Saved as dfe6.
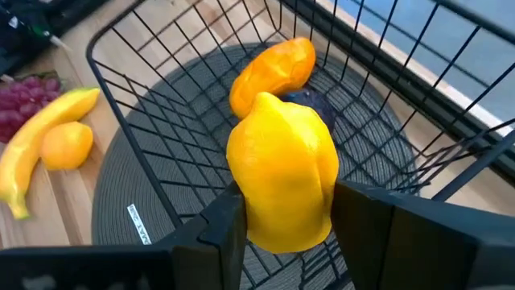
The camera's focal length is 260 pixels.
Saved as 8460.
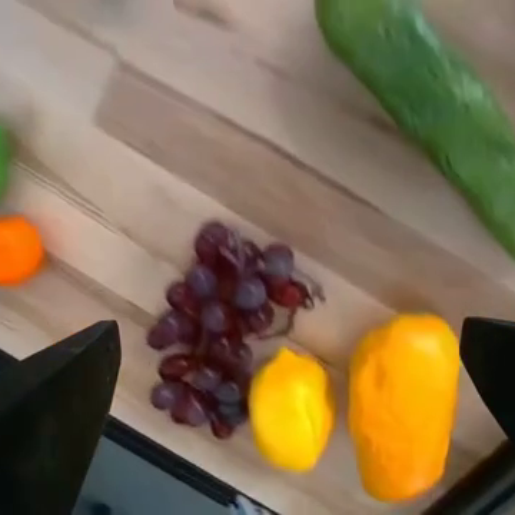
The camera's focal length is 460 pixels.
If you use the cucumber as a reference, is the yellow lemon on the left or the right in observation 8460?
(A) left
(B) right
(A)
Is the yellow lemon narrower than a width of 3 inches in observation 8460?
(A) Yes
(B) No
(A)
